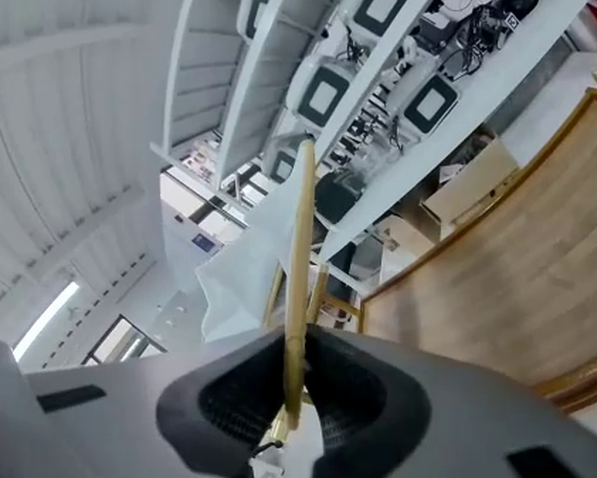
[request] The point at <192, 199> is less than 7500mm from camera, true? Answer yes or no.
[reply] Yes
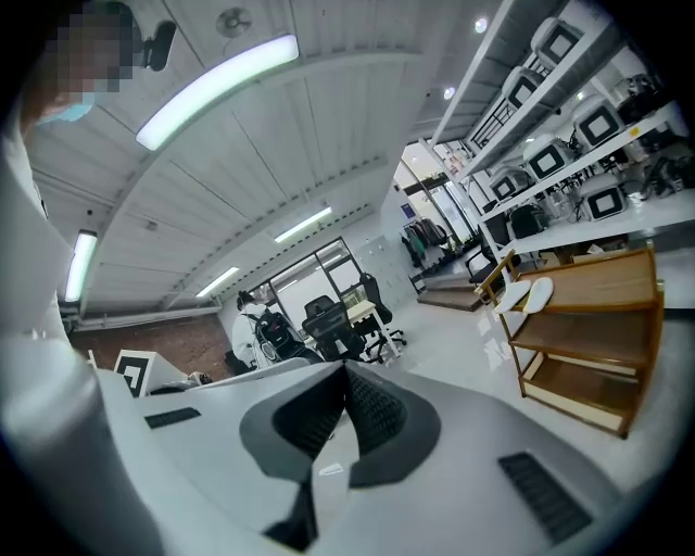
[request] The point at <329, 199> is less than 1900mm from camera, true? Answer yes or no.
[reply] No
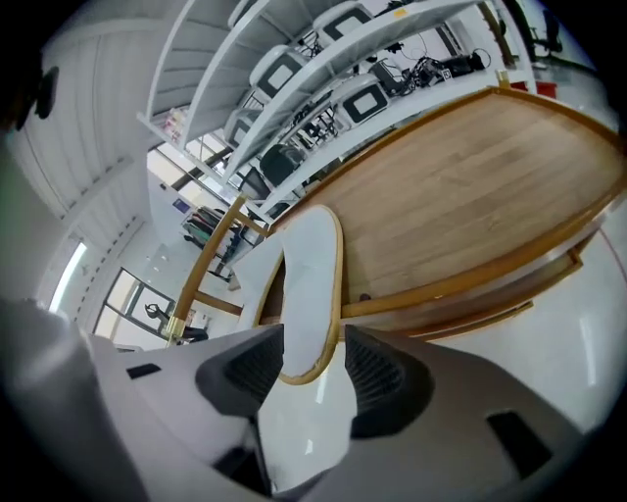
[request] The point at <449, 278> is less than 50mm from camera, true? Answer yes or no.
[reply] No
